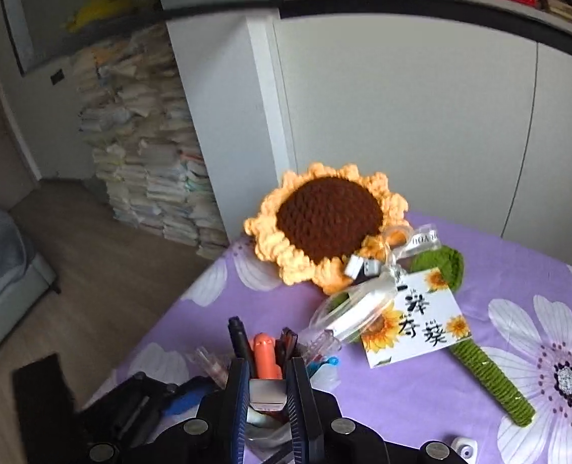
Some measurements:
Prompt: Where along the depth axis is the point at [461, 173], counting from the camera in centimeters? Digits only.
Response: 56.0

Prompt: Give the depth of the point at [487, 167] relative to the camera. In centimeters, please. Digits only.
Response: 51.9

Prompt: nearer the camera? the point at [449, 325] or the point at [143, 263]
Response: point at [449, 325]

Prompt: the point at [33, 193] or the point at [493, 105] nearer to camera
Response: point at [493, 105]

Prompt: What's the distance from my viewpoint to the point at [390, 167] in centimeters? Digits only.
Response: 64.3

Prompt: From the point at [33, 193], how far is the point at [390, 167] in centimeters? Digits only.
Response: 348.6

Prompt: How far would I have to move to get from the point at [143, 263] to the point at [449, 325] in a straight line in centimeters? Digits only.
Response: 126.9

